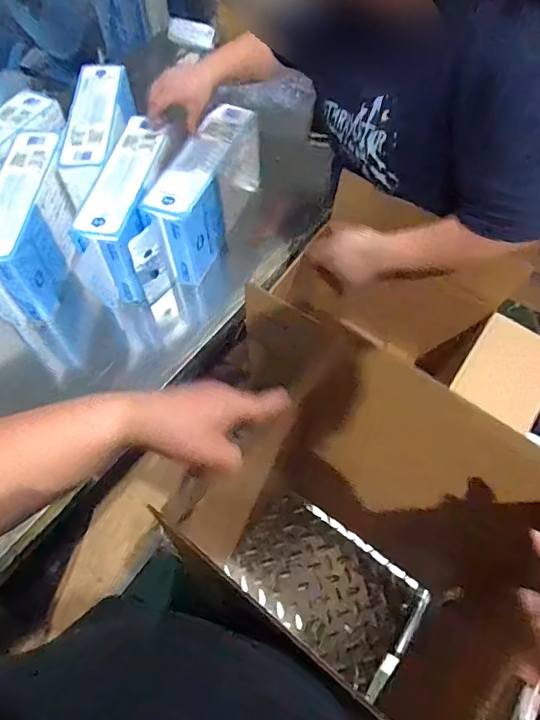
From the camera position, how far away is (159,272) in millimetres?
835

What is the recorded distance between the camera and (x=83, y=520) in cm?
119.7

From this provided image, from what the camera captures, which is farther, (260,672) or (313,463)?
(313,463)

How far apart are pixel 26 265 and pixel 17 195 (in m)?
0.134

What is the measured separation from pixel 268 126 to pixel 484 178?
694mm

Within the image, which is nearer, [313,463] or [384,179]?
[384,179]

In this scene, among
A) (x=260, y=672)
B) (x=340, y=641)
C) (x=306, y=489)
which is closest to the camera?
(x=260, y=672)

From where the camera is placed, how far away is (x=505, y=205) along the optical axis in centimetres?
64.2

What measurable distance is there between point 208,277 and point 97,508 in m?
0.680

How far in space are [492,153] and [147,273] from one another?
545mm

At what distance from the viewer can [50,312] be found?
842 millimetres

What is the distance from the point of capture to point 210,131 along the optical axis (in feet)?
2.913

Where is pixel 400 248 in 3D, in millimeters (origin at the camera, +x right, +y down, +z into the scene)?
(197, -168, 730)

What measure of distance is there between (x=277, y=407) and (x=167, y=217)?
455 millimetres

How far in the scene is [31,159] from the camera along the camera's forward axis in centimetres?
86.0

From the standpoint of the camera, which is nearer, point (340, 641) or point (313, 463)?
point (340, 641)

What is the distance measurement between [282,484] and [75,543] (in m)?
0.557

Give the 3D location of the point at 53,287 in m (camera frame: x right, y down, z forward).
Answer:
(-0.377, -0.126, 0.841)

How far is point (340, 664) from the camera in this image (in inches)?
33.96

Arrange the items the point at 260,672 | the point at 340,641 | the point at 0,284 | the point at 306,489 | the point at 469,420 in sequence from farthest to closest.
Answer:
the point at 306,489 → the point at 340,641 → the point at 0,284 → the point at 469,420 → the point at 260,672

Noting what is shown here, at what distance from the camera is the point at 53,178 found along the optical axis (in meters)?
0.825

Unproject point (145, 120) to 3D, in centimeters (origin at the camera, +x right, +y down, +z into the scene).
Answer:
(-23.1, -44.4, 89.8)

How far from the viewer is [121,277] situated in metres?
0.806
